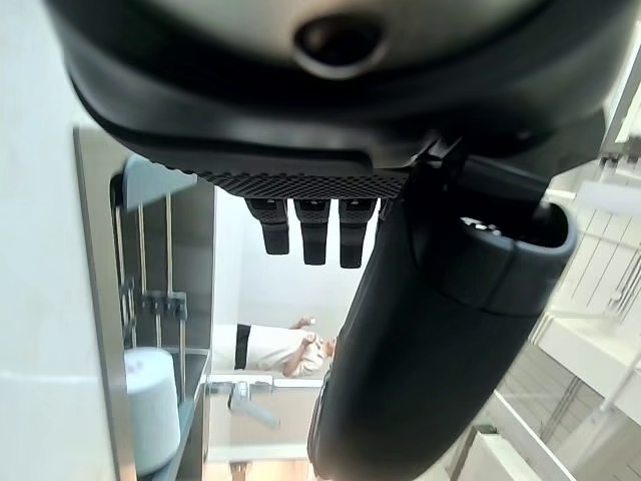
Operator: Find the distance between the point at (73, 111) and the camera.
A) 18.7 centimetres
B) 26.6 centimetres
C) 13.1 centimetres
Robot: C
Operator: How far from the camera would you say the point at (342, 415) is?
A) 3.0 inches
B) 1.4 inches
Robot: A
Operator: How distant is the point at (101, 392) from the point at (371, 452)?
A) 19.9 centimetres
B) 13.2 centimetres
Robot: A
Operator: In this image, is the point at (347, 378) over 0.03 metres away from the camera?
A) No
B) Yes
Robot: B
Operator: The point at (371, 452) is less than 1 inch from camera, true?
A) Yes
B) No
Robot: B
